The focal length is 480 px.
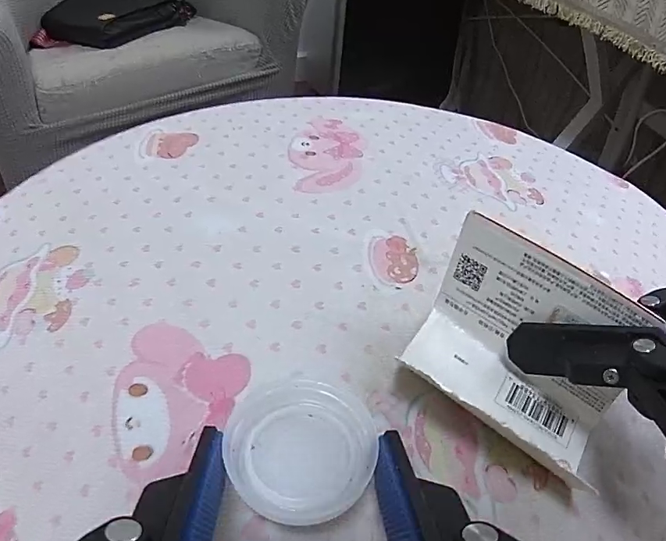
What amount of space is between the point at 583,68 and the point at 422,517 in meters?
1.38

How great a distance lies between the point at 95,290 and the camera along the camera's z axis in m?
0.17

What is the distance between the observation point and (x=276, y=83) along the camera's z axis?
3.320ft

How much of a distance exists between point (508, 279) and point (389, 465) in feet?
0.25

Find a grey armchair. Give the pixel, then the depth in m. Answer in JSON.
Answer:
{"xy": [140, 37], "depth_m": 0.905}

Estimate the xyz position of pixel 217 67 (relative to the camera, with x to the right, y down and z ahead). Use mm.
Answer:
(-223, -412, 884)

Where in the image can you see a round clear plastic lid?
(298, 464)

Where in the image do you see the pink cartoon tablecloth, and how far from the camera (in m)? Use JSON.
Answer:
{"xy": [224, 210], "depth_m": 0.214}

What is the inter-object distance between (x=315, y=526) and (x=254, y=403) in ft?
0.13

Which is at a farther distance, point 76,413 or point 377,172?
point 377,172

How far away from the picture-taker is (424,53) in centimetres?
145.8

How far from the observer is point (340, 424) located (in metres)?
0.13

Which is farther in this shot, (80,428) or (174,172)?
(174,172)

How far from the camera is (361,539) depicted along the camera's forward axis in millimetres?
116

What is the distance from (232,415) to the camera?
0.13 metres

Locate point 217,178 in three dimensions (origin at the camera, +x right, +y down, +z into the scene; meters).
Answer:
(-0.057, -0.047, 0.234)

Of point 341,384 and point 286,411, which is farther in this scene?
point 341,384

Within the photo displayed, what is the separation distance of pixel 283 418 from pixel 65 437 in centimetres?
7.0

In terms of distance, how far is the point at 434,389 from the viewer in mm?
155

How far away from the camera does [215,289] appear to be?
0.18 metres

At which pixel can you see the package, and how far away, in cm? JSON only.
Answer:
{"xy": [505, 303], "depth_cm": 15.2}
